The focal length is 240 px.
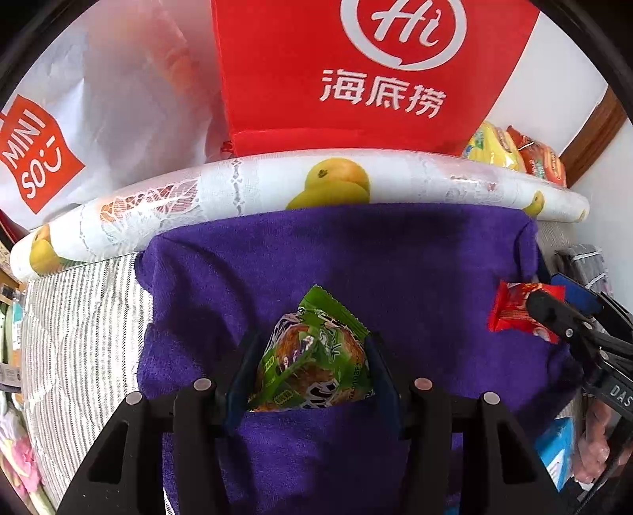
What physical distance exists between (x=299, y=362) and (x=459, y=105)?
0.704 ft

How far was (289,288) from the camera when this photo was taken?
0.156 meters

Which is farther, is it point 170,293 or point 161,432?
point 170,293

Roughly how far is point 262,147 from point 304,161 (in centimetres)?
6.0

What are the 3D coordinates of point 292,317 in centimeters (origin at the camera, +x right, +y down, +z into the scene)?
(-0.8, 1.8, 10.0)

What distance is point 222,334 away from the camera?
0.136 metres

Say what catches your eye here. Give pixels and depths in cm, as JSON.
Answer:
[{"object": "green snack", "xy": [312, 356], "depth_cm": 8.4}]

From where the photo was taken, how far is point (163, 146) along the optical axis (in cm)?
13.3

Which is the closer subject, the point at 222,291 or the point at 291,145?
the point at 222,291

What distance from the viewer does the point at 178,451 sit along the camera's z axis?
43 mm

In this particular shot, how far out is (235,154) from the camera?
0.564 ft

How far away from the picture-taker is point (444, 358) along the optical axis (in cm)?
14.8

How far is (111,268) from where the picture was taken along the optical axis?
0.507 ft

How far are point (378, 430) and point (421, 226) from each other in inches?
5.70

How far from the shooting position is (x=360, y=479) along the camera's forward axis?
11.0 cm

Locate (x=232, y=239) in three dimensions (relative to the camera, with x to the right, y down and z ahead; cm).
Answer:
(-4.8, -2.2, 14.1)

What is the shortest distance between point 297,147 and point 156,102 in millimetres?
114

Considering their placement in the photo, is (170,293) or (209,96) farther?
(209,96)
